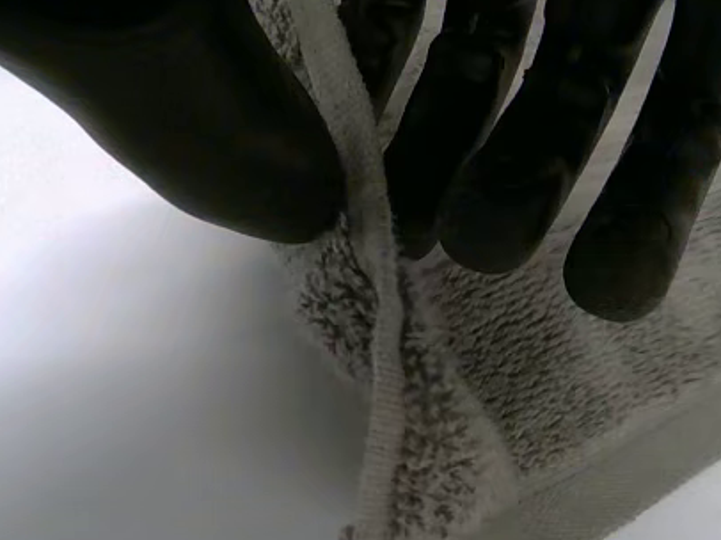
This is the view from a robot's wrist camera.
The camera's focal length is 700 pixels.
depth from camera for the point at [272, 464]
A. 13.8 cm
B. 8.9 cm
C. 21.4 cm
A.

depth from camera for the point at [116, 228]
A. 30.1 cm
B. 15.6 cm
B.

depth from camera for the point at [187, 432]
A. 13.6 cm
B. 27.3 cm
A.

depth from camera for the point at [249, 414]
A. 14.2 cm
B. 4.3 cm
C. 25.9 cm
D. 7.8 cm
A.

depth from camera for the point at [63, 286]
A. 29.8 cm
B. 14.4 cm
B.

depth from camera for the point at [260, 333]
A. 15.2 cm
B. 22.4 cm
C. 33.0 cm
A.

